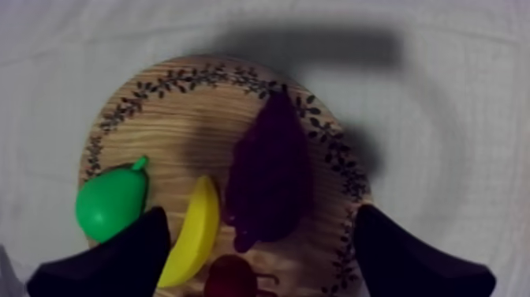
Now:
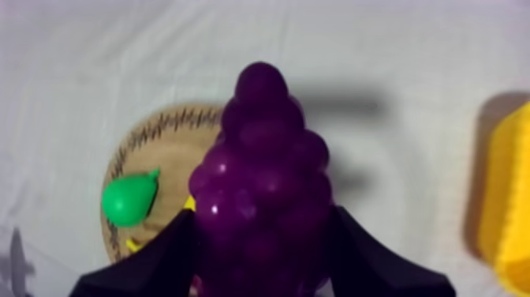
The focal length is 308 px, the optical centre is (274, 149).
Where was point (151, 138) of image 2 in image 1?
[130, 116]
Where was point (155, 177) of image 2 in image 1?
[143, 168]
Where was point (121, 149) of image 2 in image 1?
[92, 136]
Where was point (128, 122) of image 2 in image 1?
[98, 98]
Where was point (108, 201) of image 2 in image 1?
[85, 213]
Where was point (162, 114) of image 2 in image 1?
[139, 80]
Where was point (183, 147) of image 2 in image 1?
[174, 122]
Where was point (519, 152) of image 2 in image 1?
out of view
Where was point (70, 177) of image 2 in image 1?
[42, 179]
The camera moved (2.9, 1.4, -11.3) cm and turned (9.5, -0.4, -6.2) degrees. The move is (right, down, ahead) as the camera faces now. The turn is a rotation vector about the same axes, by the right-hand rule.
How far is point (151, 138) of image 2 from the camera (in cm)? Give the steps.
Same point in image 1: (130, 116)
Lens distortion: too large to triangulate
Depth by eye ≈ 39.5 cm
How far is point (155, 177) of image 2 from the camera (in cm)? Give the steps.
Same point in image 1: (143, 168)
Lens distortion: too large to triangulate
Depth by eye ≈ 39.4 cm
